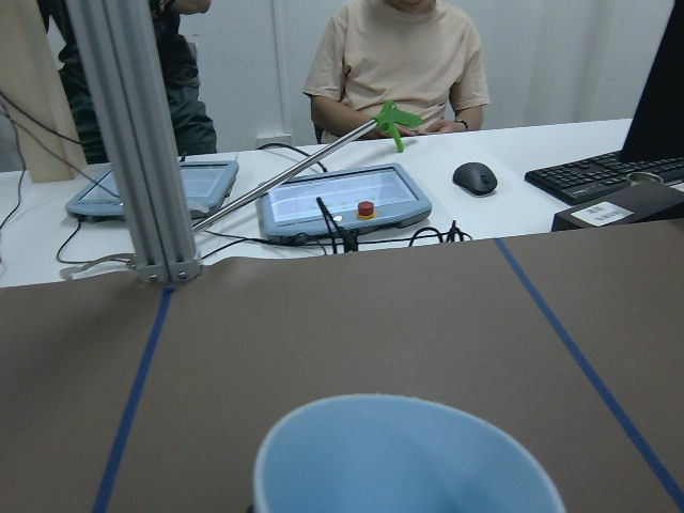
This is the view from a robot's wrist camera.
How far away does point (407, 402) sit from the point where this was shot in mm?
It's 210 millimetres away.
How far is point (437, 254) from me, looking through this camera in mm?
Somewhere near 596 millimetres.
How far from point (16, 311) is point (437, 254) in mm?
Approximately 476 millimetres.
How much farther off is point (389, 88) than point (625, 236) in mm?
That's about 756 millimetres.
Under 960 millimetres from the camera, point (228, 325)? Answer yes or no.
yes
